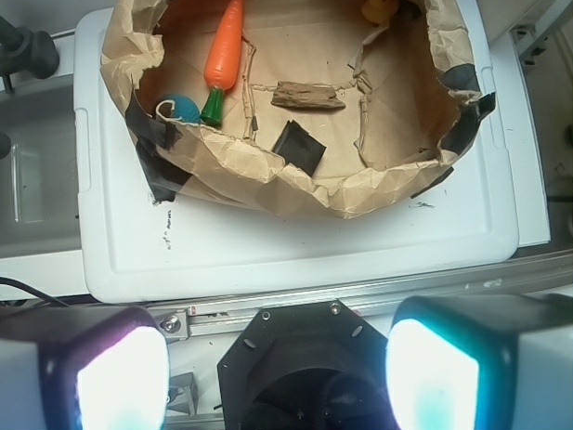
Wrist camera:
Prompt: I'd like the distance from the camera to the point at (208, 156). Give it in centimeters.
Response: about 16.1 centimeters

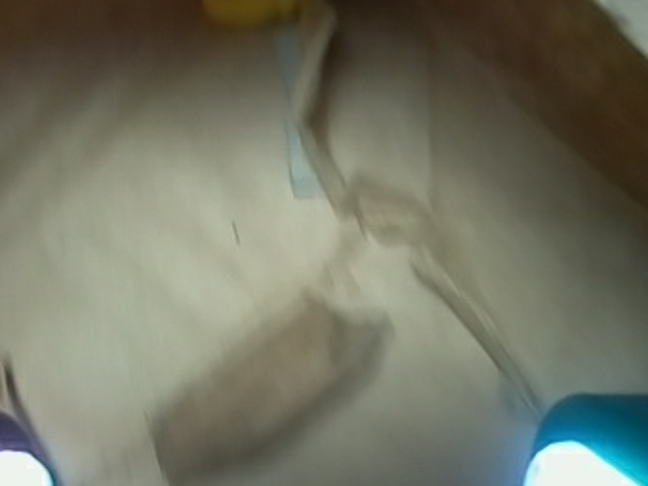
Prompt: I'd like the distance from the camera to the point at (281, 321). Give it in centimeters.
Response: about 16.5 centimeters

